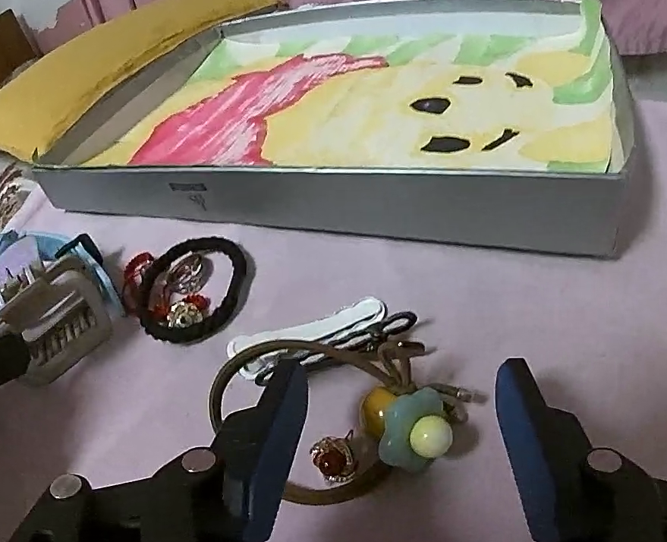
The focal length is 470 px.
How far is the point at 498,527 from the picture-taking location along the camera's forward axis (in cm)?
10.4

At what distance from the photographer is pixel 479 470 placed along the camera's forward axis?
116 millimetres

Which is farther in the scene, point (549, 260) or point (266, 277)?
point (266, 277)

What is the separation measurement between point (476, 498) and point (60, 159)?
33.1cm

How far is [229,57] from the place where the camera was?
389 millimetres

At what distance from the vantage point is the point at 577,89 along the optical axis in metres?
0.214

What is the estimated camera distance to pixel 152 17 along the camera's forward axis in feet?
2.370

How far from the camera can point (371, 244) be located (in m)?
0.183

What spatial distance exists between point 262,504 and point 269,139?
212 mm

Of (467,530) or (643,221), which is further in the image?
(643,221)

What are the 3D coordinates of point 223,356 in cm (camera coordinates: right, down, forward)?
(-4.1, 3.1, 16.6)

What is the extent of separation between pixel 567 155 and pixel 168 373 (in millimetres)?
186

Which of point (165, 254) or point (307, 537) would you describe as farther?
point (165, 254)

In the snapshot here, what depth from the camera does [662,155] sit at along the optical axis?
175 mm

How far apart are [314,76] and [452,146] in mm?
145

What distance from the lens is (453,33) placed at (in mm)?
318

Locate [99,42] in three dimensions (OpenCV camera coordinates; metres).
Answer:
(-0.415, -0.380, 0.660)

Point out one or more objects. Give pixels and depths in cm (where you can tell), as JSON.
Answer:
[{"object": "clip", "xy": [61, 326], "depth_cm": 18.4}, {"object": "small red ring", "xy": [334, 458]}, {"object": "flower hair tie", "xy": [413, 428]}]
